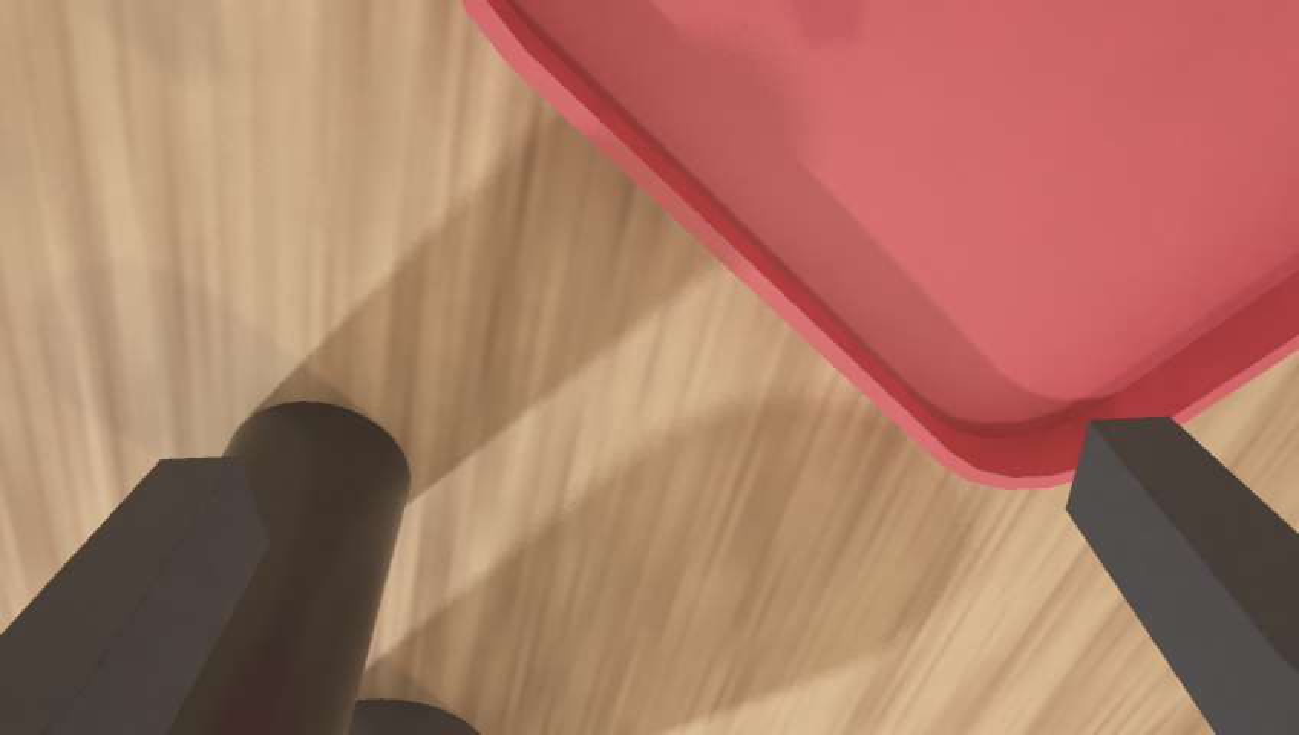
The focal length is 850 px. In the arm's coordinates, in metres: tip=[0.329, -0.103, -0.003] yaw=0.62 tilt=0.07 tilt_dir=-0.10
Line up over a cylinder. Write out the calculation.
Cylinder: pixel (305, 574)
Spot straight below the gripper: (629, 201)
Error right in the image ≈ -0.053 m
Error up in the image ≈ -0.040 m
Image right, in the arm's axes = (cos(yaw), sin(yaw)) = (cos(0.62), sin(0.62)) = (0.814, 0.581)
Image up, in the arm's axes = (-sin(yaw), cos(yaw)) = (-0.581, 0.814)
Move = error right * image right + error up * image up = -0.053 * (0.814, 0.581) + (-0.040) * (-0.581, 0.814) = (-0.020, -0.063) m
New position = tip + move = (0.329, -0.103) + (-0.020, -0.063) = (0.309, -0.166) m
Distance to move = sqrt((-0.020)^2 + (-0.063)^2) = 0.066 m
Lined up to begin with (within 0.02 m)? 0.066 >= 0.02, so no
